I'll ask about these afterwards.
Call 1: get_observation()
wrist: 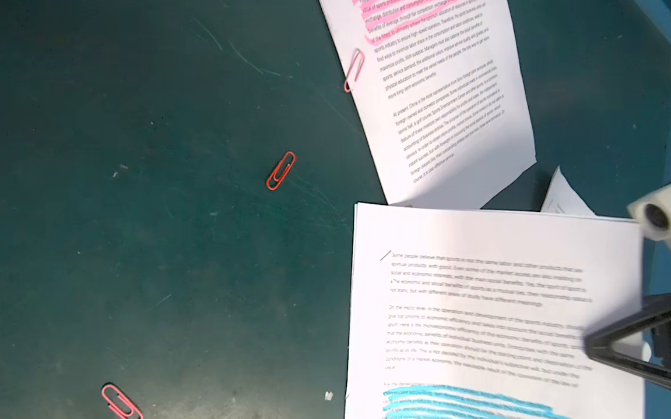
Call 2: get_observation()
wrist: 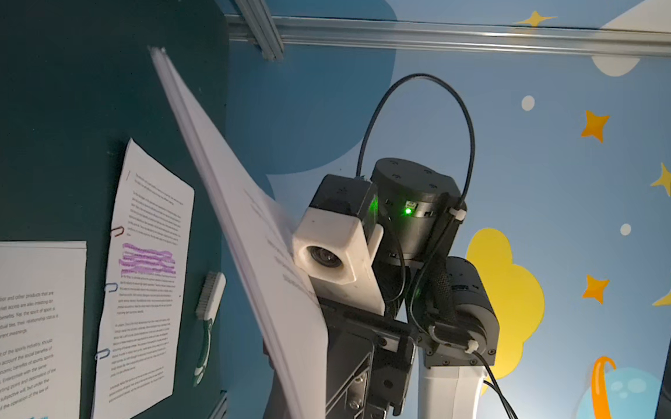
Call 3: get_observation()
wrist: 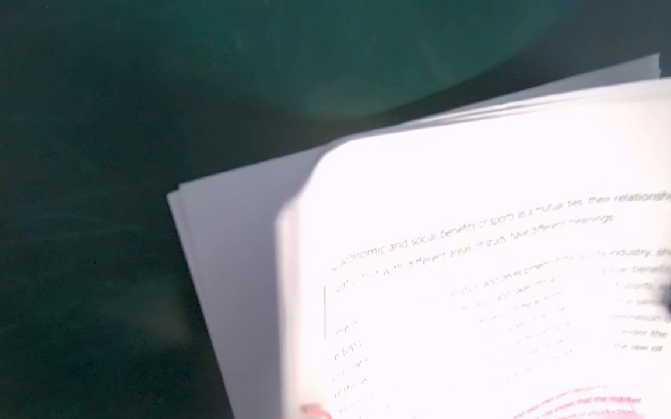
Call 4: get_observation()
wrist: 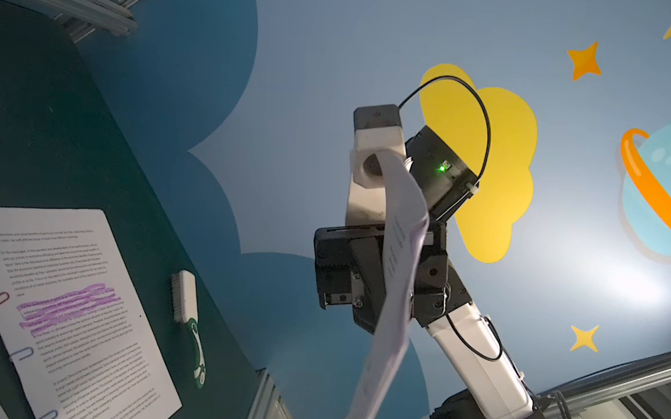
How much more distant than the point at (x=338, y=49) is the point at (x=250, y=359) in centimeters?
About 13.1 cm.
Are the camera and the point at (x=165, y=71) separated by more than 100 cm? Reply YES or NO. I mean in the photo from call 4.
NO.
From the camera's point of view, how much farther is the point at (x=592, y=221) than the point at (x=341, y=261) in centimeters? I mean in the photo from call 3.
About 3.5 cm.
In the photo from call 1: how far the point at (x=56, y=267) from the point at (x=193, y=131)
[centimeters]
About 9.3 cm.
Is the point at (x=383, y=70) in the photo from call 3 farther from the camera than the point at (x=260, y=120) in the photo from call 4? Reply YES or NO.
NO.
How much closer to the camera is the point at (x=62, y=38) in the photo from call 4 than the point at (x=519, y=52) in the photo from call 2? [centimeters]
14.2 cm.
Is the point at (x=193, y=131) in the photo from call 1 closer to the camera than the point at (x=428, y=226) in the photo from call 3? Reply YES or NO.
NO.
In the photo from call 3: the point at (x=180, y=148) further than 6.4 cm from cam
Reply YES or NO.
YES.
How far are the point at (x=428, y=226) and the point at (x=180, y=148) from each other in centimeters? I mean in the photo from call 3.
About 7.1 cm.
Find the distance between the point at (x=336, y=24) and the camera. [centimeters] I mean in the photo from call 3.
About 10.0 cm.
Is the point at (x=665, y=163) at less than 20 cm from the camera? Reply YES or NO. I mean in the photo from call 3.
YES.
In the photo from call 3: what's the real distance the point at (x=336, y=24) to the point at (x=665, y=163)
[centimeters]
About 11.5 cm.
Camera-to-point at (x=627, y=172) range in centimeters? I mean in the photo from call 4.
About 72.6 cm.
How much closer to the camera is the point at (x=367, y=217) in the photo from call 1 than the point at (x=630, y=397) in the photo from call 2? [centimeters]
52.5 cm.
